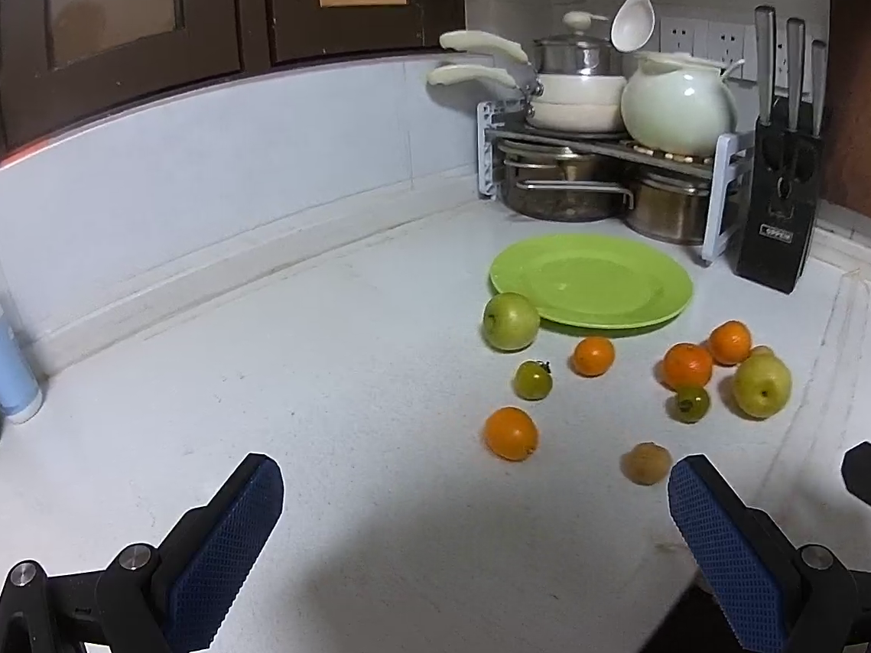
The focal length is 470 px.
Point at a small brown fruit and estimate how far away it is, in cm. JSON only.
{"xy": [646, 463], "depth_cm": 27.6}
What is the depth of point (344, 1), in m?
0.563
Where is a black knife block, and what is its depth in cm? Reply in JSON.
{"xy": [780, 219], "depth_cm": 46.9}
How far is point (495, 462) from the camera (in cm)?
30.7
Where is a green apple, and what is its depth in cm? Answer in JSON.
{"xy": [510, 322], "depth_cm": 39.1}
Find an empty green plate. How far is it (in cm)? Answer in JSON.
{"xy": [593, 280], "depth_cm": 51.6}
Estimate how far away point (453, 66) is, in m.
0.610
